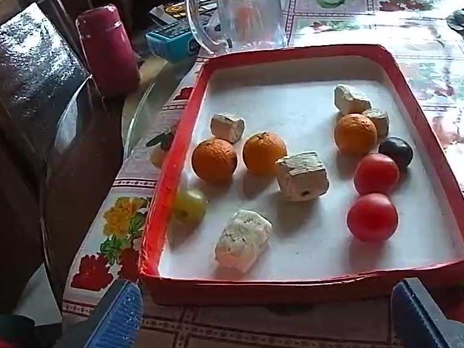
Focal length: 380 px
**What's the minimum gripper opening that fits around the red tomato at (371, 220)? Give it in mm.**
approximately 33 millimeters

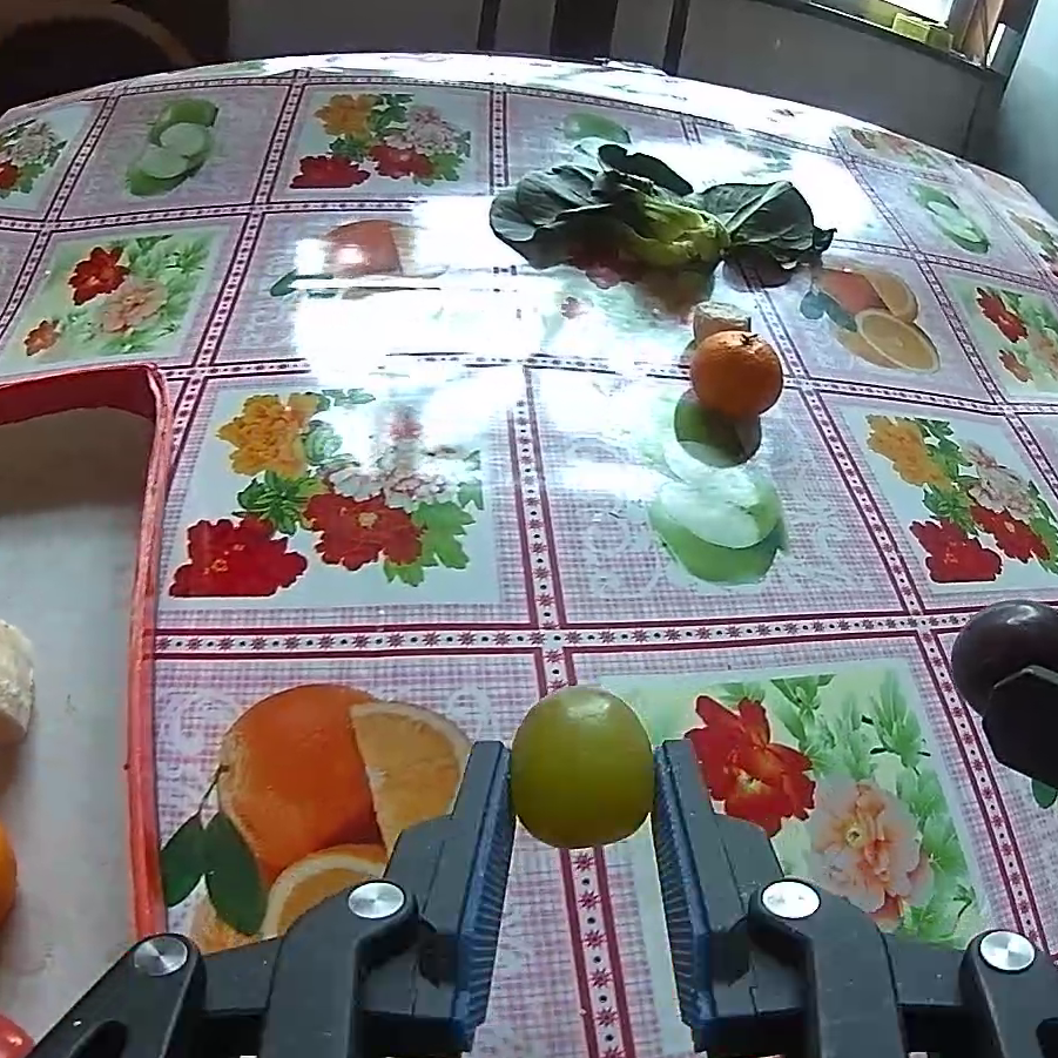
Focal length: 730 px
**What's the minimum gripper opening that fits around the yellow-green fruit? Give it in mm.**
approximately 23 millimeters

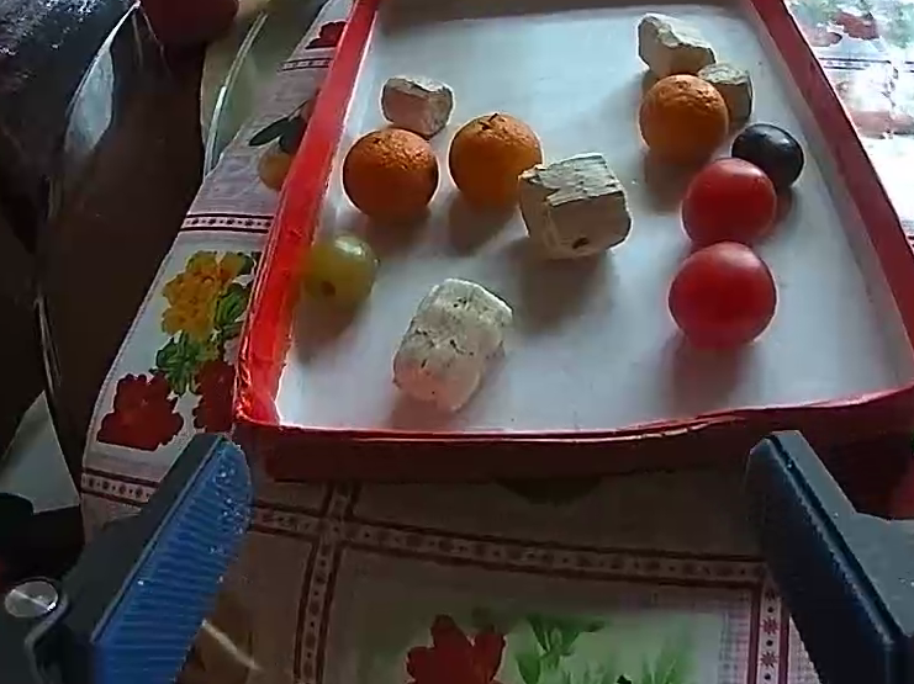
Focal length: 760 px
**What's the minimum gripper opening that fits around the dimpled round orange at (392, 166)? Give it in mm.**
approximately 36 millimeters

